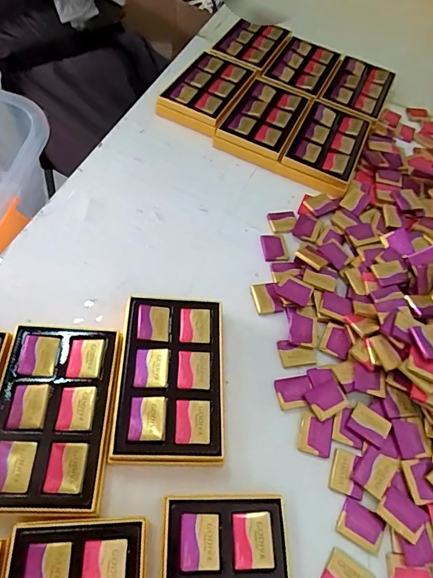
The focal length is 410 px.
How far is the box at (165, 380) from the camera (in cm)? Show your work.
Endpoints: (165, 298), (165, 463)
Real size ≈ 16.4 cm
Apparent size = 463 - 298 = 165 px
Distance = focal length · real size / apparent size = 410 · 16.4 / 165 = 40.8 cm
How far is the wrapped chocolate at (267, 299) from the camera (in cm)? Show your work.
Endpoints: (262, 283), (272, 314)
Real size ≈ 3.8 cm
Apparent size = √((272 - 262)² + (314 - 283)²) = 33 px
Distance = focal length · real size / apparent size = 410 · 3.8 / 33 = 47.2 cm
